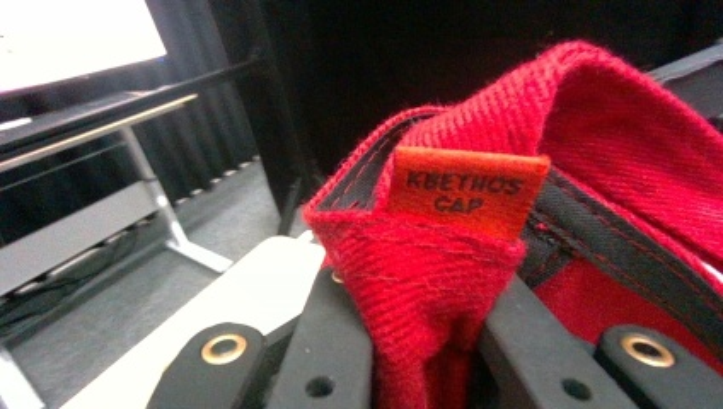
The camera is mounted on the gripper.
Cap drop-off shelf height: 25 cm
Which is the more faraway one, the spot at pixel x=442, y=210 or the spot at pixel x=133, y=84?
The spot at pixel x=133, y=84, it's more distant.
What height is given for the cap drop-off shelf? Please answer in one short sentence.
The height given for the cap drop-off shelf is 25 cm.
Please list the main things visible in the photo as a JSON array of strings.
["red fabric cap", "orange label", "black gripper fingers", "white surface", "table with metal legs", "bright screen", "dark curtains", "grey floor"]
Checking: how far is the spot at pixel x=442, y=210 from the orange label @ x=469, y=188? In metres, please.
It's about 0.006 metres.
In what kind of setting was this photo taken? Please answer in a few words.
An indoor room with dark curtains
Depth estimate for the orange label @ x=469, y=188, please. In metres, please.
Around 0.061 metres.
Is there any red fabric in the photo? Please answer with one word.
Yes
